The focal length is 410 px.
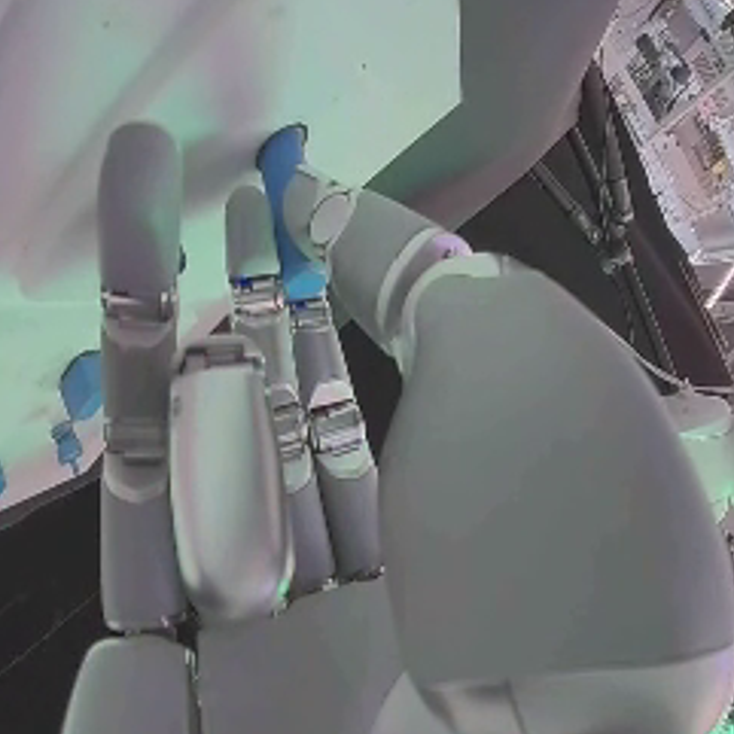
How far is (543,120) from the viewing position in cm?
37.0

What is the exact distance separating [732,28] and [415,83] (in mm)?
3437

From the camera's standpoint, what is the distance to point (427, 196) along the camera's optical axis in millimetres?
344

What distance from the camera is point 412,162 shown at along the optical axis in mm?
253

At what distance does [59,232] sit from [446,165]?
0.889 feet

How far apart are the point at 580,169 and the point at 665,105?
284.3cm

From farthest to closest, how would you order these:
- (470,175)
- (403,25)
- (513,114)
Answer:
(470,175) → (513,114) → (403,25)

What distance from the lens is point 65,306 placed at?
4.98 inches

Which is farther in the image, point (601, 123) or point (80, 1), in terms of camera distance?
point (601, 123)

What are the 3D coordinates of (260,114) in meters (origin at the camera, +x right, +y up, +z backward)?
(-0.035, 0.064, -0.119)

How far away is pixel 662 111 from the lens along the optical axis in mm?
2360

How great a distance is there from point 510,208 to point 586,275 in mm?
155

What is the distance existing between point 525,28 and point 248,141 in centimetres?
15.8

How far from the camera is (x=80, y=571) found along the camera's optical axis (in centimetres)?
69.8

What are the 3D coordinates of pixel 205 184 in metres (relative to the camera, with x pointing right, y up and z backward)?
(-0.056, 0.049, -0.130)

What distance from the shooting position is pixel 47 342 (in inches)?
5.28

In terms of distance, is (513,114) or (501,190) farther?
(501,190)

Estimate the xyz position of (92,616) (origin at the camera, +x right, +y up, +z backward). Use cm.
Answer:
(-55.9, -40.7, -68.3)

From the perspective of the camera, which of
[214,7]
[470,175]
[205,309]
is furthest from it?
[470,175]

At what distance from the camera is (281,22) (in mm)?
93

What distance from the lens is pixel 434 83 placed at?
17.6 centimetres

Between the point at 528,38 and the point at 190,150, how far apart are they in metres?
0.190

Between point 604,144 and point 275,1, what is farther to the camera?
point 604,144
